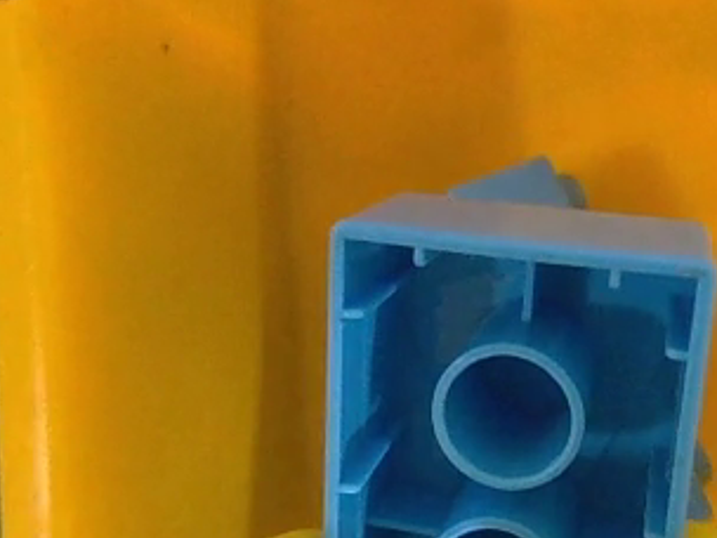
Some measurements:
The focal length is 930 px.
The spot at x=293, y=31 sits 18.4cm from the camera.
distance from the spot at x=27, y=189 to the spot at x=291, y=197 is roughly 7.2cm
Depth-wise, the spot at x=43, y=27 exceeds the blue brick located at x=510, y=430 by 3.0cm.
